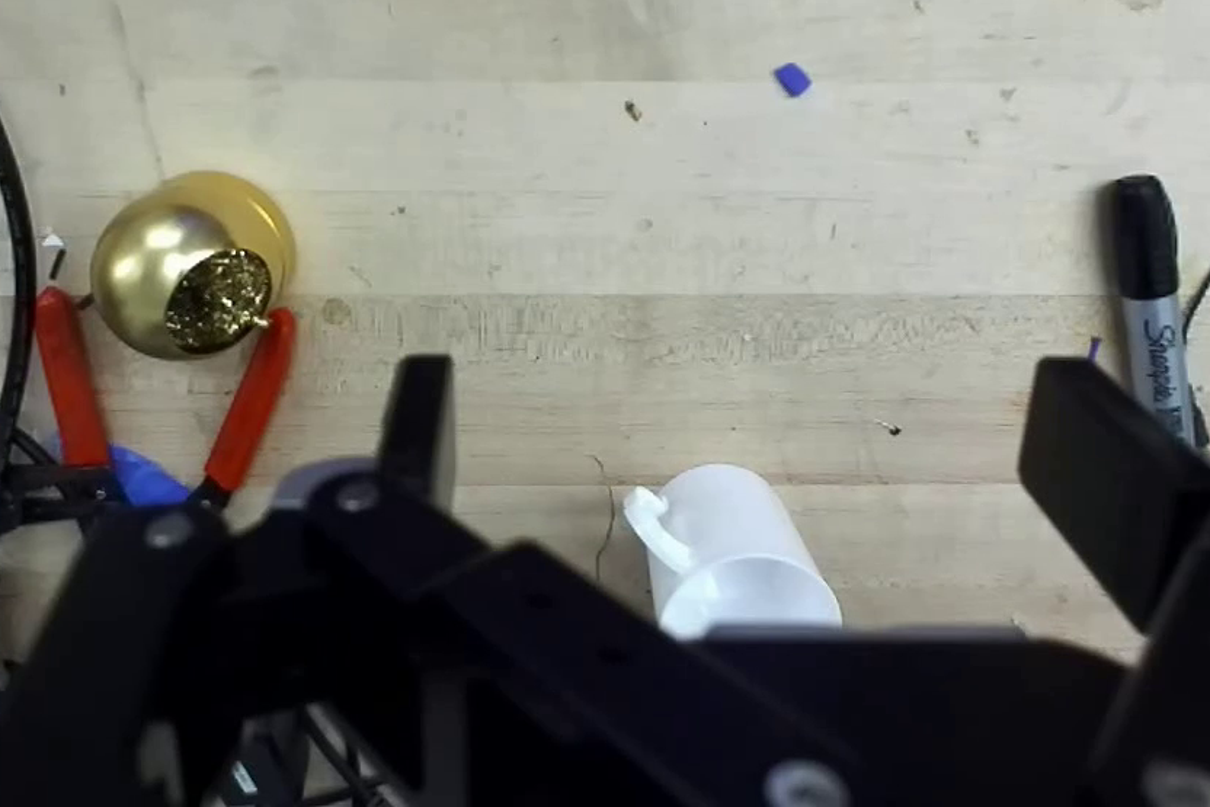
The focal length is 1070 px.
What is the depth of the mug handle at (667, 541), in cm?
41.9
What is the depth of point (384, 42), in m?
0.429
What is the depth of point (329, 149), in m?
0.442
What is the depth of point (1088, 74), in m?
0.440
